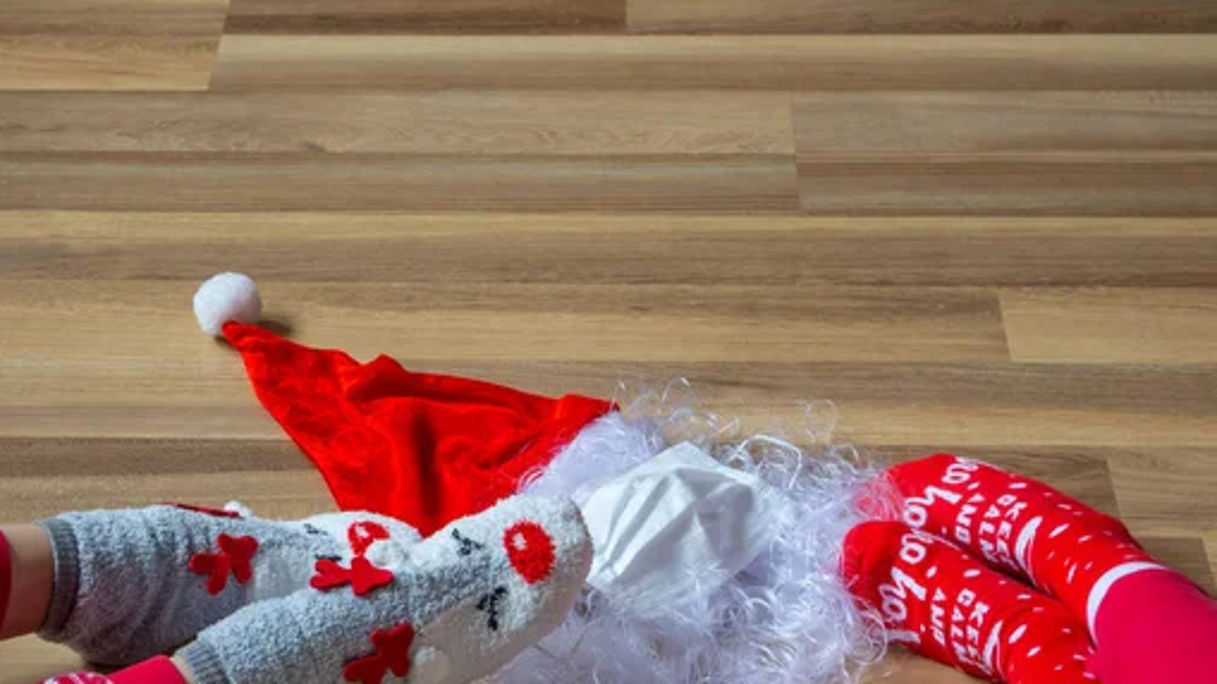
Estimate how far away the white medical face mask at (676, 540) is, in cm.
128.1
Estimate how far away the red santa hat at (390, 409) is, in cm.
141.0
